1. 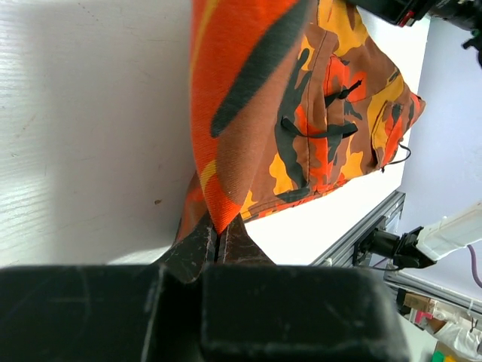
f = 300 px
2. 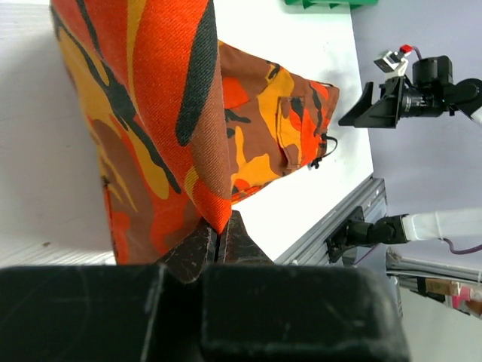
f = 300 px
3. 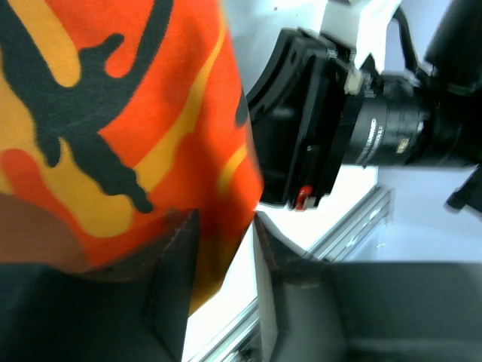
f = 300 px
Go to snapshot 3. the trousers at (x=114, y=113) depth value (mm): 131
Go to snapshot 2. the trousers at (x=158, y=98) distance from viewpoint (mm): 95
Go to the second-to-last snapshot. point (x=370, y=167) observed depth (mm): 897
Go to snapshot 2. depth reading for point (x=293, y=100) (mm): 525
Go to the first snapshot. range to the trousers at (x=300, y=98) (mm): 297
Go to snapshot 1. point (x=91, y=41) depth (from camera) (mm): 183
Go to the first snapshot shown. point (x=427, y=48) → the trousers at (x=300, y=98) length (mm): 739
